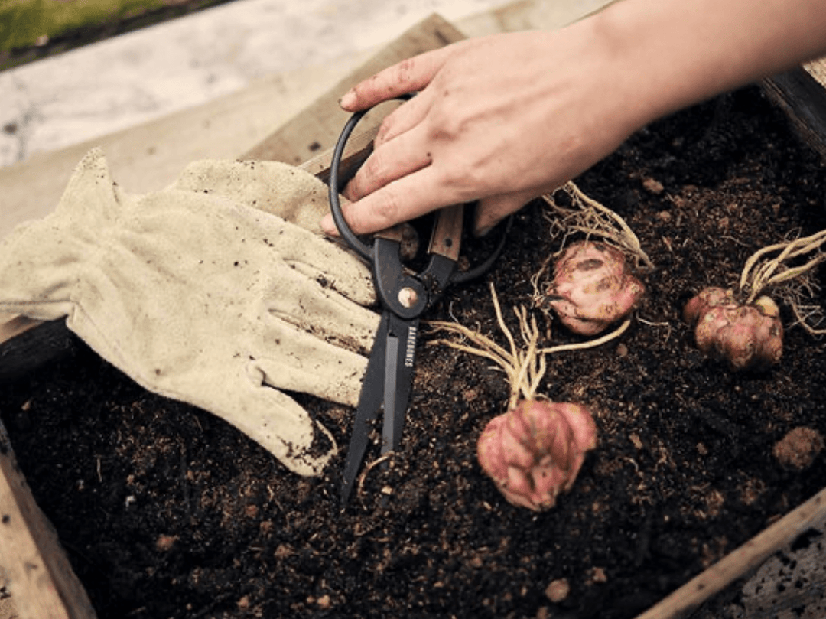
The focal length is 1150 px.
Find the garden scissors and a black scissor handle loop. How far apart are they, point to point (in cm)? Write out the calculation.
Garden scissors: pixel (395, 314), depth ≈ 54.5 cm
Black scissor handle loop: pixel (336, 186), depth ≈ 55.2 cm
Difference in the image plane ≈ 6.8 cm
Depth difference = 55.2 − 54.5 = 0.7 cm
Total distance = √(difference in the image plane² + depth difference²) = √(6.8² + 0.7²) = 6.8 cm
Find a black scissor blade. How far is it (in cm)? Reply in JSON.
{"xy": [365, 408], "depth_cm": 54.2}
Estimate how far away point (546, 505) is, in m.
0.52
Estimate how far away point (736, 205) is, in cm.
60.5
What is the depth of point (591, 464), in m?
0.53
